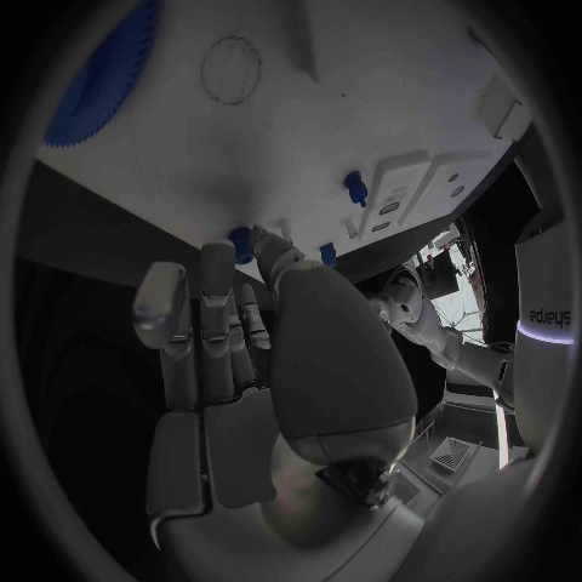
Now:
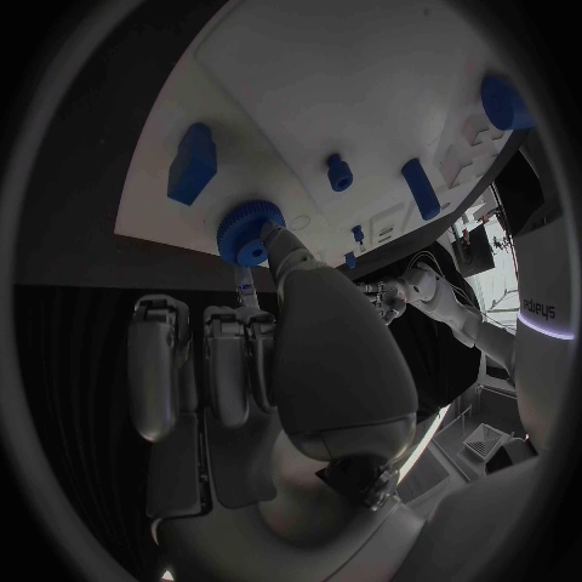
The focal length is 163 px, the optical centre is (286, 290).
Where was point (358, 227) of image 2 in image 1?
[357, 175]
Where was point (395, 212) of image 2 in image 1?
[417, 164]
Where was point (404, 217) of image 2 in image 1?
[415, 191]
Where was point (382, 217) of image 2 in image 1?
[398, 166]
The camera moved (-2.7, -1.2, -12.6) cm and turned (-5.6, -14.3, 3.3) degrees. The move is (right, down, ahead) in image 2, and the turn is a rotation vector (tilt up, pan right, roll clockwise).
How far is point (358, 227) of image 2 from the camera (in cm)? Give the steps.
Match in image 1: (357, 175)
Lens distortion: too large to triangulate
Depth by eye: about 20.8 cm
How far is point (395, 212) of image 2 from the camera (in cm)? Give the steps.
Match in image 1: (417, 164)
Lens distortion: too large to triangulate
Depth by eye: about 18.1 cm
